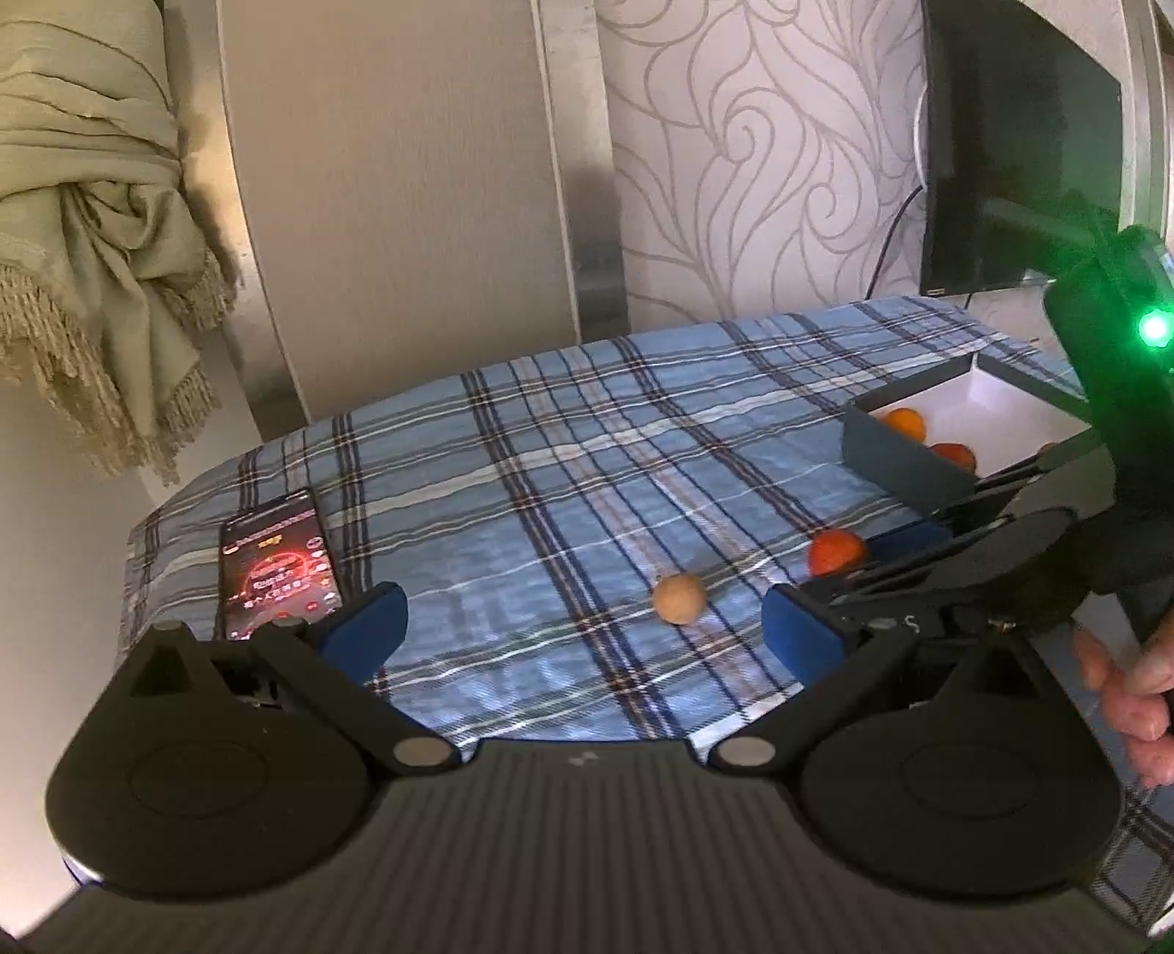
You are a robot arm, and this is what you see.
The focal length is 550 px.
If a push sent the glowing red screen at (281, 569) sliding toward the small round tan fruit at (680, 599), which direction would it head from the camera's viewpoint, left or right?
right
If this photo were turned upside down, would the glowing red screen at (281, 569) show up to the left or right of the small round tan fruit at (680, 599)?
right
